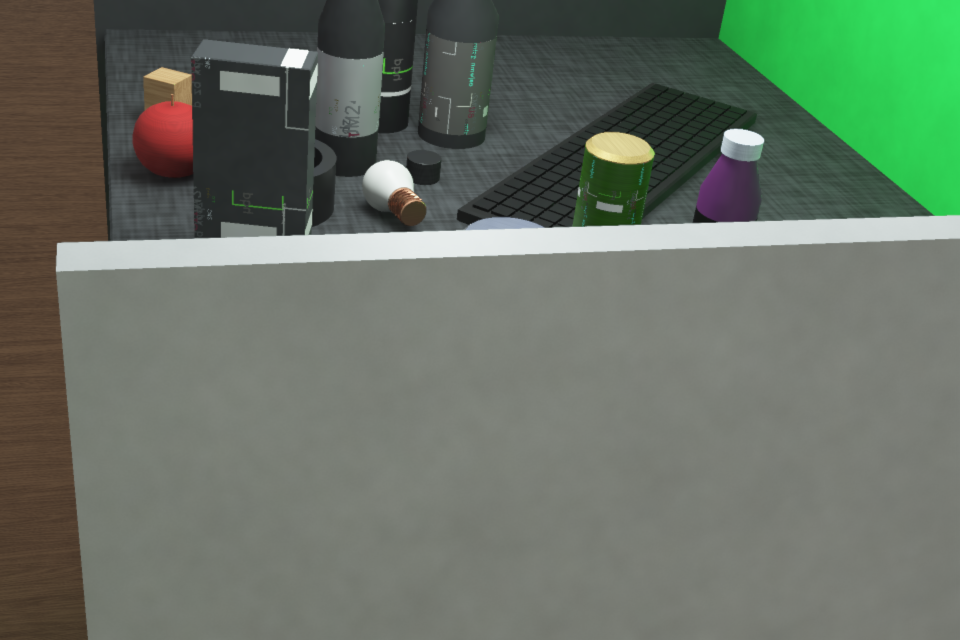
camera depth of the bulb located at (x=393, y=192):
106 centimetres
straight-line distance the cylinder located at (x=424, y=167) to the bulb located at (x=393, y=192):
9 centimetres
depth reading for the box located at (x=253, y=139):
93 centimetres
the cylinder located at (x=424, y=167) distance from viewpoint:
114 centimetres
the surface at (x=651, y=145) depth (from camera):
125 centimetres
depth of the surface at (x=58, y=109):
334 centimetres
the surface at (x=763, y=64) range from camera:
152 centimetres
distance from camera to the surface at (x=544, y=194):
112 centimetres
